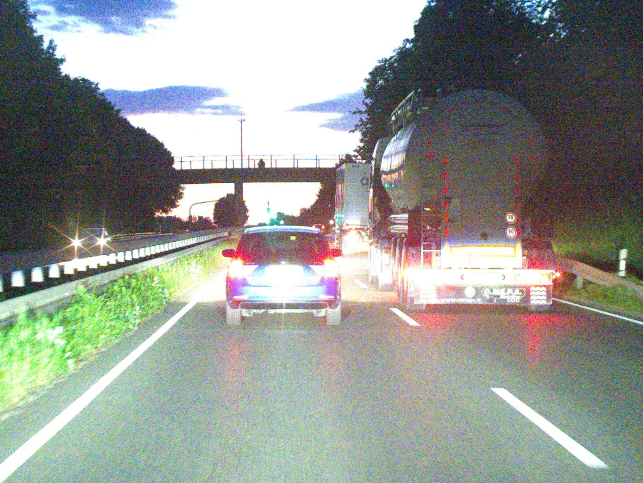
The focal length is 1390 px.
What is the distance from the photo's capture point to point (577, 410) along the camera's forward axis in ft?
37.7

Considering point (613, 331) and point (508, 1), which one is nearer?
point (613, 331)

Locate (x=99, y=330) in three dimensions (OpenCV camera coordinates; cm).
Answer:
(-257, 102, 1610)

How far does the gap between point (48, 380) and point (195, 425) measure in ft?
8.27

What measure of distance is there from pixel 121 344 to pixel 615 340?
640 centimetres

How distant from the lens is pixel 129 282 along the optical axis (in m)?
21.1

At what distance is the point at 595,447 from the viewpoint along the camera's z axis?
31.2 feet

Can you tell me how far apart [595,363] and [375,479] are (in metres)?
7.43

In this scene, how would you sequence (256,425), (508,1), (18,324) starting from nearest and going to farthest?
(256,425), (18,324), (508,1)

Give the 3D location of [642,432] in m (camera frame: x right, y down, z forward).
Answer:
(2.35, 1.38, 10.23)

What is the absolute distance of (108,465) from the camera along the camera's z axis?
8.63 meters

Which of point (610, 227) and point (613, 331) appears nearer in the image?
point (613, 331)

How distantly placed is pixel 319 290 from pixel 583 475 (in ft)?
33.7

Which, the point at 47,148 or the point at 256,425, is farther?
the point at 47,148

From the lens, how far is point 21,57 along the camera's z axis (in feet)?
189

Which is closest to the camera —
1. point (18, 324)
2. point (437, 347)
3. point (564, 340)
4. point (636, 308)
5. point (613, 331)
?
point (18, 324)

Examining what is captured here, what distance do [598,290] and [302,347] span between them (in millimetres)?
13521

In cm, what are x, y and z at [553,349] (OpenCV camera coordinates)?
(280, 129, 1687)

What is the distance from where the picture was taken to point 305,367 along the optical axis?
14.6m

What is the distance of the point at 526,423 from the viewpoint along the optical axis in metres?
10.6

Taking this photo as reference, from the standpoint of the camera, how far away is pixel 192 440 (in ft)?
31.7

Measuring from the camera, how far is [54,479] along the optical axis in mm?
8197

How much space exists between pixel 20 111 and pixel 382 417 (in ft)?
185
